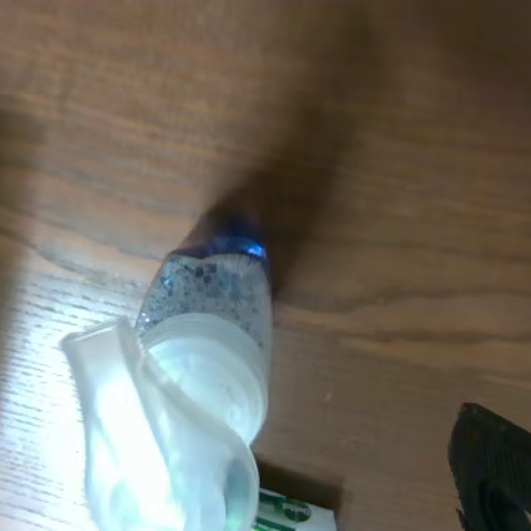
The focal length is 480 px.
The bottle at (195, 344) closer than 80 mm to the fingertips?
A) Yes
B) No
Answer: A
